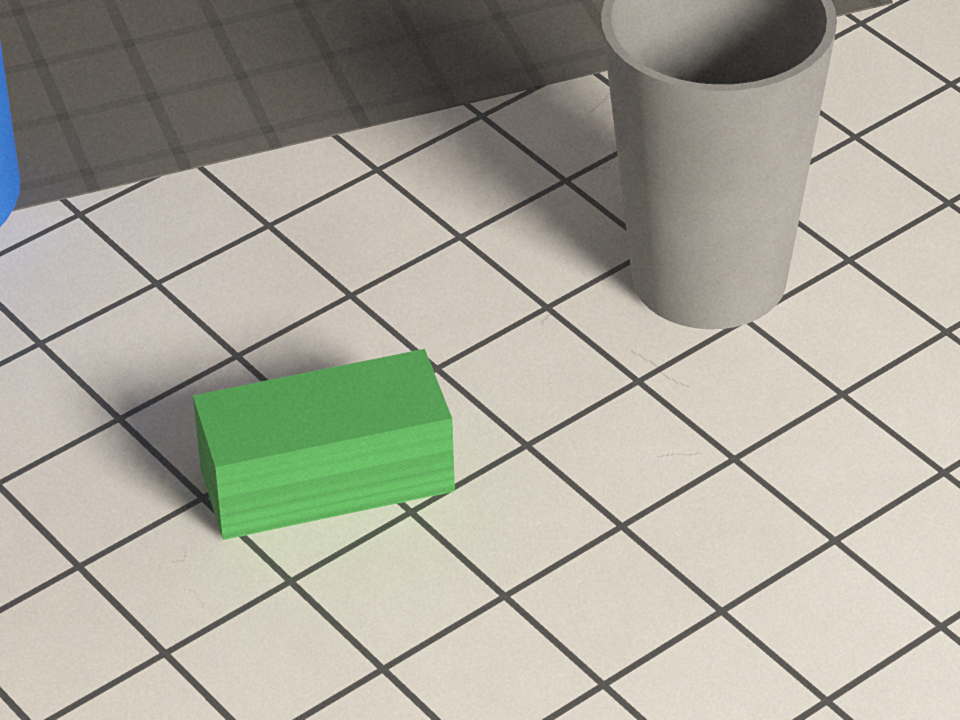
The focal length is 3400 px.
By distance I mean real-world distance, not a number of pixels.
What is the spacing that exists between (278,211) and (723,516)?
203mm

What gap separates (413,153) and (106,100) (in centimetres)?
11.1

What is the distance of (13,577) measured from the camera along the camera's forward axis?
1.01 metres

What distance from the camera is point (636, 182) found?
1.06 metres

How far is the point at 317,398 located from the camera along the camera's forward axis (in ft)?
3.36

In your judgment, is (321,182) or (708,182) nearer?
(708,182)

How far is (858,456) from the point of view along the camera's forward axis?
104.5cm

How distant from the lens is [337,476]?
1.02 meters

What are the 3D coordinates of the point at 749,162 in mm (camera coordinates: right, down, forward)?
(82, -60, 1033)

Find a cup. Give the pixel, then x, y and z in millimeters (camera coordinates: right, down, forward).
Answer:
[714,146], at (71, -64, 1027)

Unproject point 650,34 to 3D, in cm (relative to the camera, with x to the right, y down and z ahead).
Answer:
(5.4, -10.2, 106.9)

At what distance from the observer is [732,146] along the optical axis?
1.03 meters

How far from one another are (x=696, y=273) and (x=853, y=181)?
0.10m

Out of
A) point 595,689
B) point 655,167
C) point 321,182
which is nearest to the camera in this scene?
point 595,689

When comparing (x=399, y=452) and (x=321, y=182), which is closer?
(x=399, y=452)

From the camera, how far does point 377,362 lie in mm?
1035

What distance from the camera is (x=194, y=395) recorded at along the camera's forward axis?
40.38 inches

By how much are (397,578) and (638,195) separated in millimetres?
146
